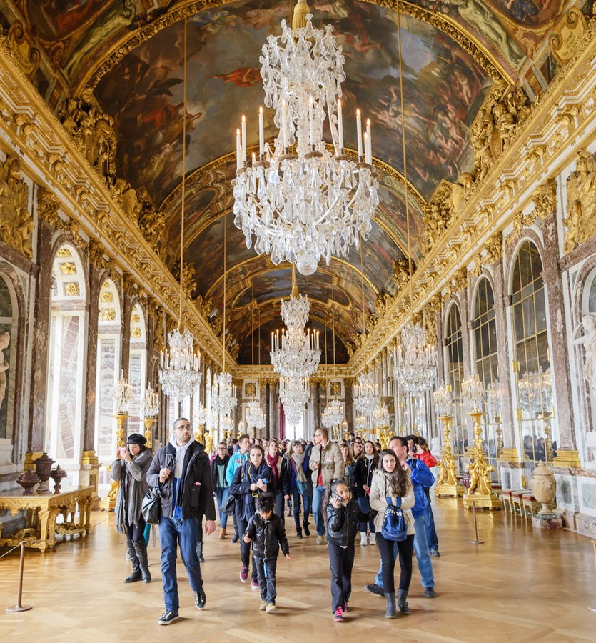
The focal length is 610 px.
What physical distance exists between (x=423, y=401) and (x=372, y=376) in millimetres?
12317

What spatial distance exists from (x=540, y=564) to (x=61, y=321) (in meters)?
10.4

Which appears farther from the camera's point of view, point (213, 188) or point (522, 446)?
point (213, 188)

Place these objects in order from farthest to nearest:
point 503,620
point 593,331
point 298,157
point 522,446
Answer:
point 522,446
point 593,331
point 298,157
point 503,620

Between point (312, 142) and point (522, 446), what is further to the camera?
point (522, 446)

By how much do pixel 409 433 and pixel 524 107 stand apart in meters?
14.8

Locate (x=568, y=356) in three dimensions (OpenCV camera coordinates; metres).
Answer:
(4.37, 0.57, 9.81)

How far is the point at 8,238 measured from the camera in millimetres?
9297

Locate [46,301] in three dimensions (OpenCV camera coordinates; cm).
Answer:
(-439, -34, 1059)

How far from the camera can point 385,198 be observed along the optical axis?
65.2 feet

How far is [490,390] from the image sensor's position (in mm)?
13953

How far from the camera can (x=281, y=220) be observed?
23.8 feet

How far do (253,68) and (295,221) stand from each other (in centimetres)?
942

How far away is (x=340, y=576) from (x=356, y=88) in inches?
514

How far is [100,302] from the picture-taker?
15.5m

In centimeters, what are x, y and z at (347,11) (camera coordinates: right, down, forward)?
(106, -655, 1284)

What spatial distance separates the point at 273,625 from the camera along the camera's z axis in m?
4.93

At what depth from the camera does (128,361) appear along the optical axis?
655 inches

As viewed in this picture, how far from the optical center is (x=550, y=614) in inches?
200

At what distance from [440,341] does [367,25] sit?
9.21 metres

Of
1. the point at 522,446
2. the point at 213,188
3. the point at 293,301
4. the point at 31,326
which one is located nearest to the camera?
the point at 31,326

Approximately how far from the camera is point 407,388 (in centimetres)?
1263

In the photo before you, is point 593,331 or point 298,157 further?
point 593,331
